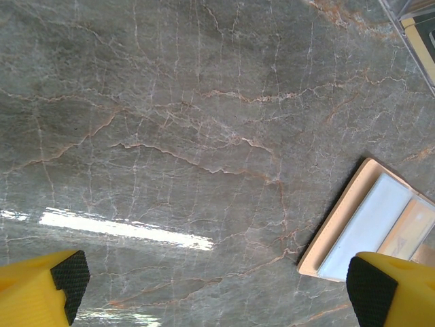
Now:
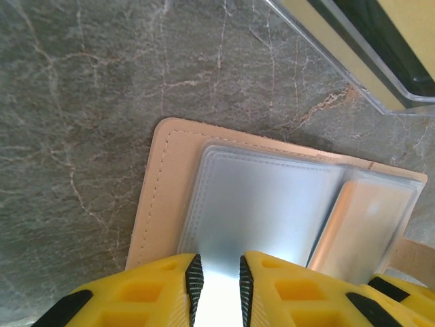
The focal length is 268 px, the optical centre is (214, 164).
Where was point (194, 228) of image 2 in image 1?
[355, 199]
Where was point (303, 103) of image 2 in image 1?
[402, 156]
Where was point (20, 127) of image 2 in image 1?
[330, 147]
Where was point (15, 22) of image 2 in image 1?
[345, 117]
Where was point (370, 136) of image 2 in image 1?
[421, 177]
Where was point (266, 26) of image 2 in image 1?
[401, 125]
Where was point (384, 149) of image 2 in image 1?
[425, 185]
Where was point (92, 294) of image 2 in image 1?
on the gripper
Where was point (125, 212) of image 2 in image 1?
[337, 185]
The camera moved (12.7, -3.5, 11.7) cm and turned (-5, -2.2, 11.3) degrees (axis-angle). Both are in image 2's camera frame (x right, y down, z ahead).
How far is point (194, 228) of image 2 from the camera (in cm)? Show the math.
Same point in image 1: (355, 199)
Lens distortion: small
Corrected for the turn = (355, 199) rotated by (5, 2.2, -11.3) degrees = (370, 146)
Disparity in x = 370 - 194 = 176 px
Pixels from centre = 370 - 214 = 156 px
Depth = (focal length * move right - pixels from centre * move ahead) / disparity = (268 * 12.7 - 156 * 11.7) / 176 = (3403.6 - 1825.2) / 176 = 1578.4 / 176 = 9.0 cm
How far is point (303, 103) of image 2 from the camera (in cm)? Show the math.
Same point in image 1: (402, 156)
Lens distortion: small
Corrected for the turn = (402, 156) rotated by (5, 2.2, -11.3) degrees = (412, 93)
Disparity in x = 412 - 303 = 109 px
Pixels from centre = 412 - 214 = 198 px
Depth = (focal length * move right - pixels from centre * move ahead) / disparity = (268 * 12.7 - 198 * 11.7) / 109 = (3403.6 - 2316.6) / 109 = 1087 / 109 = 10.0 cm
